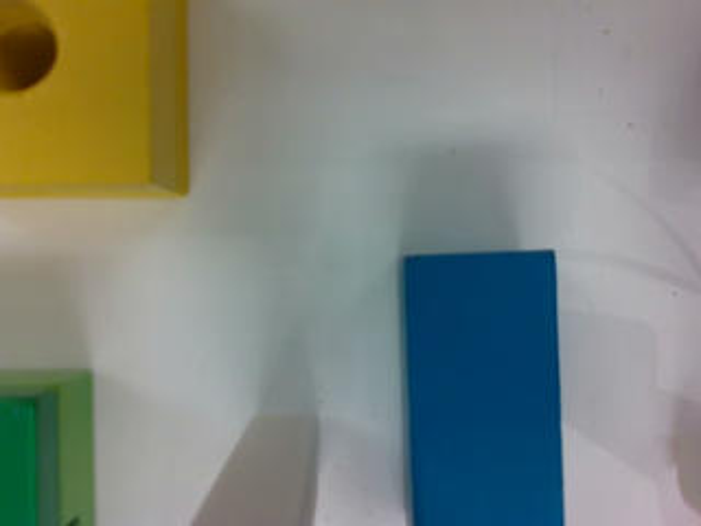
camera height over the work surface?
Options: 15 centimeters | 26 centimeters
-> 15 centimeters
